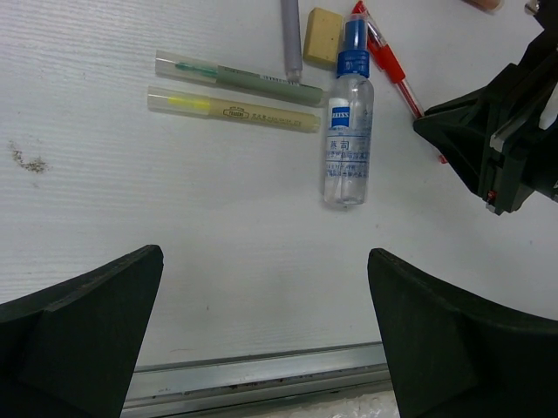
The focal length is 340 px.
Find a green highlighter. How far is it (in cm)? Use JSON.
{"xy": [173, 65], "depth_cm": 21.4}
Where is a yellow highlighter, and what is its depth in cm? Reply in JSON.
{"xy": [161, 99], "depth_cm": 21.4}
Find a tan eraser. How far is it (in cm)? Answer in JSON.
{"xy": [324, 22], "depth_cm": 23.3}
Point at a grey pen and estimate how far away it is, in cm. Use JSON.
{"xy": [289, 43], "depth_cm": 23.3}
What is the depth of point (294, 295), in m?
0.27
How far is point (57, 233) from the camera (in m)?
0.21
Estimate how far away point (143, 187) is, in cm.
22.2
